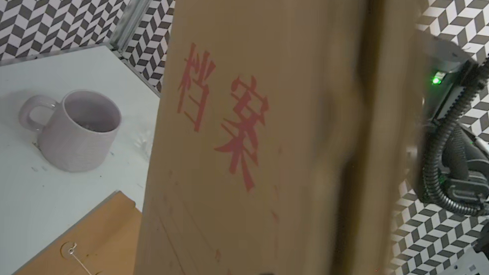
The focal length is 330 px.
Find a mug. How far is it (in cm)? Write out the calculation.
Position in the image: (76, 136)
Edges: (67, 94), (76, 171)
Size in pixels = √((76 - 67)² + (171 - 94)²) = 78 px
True size ≈ 11.6 cm
Depth = focal length × true size / size in pixels = 330 × 11.6 / 78 = 49.1 cm
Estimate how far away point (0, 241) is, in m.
0.413
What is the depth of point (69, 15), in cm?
66.3
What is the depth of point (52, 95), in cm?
60.5
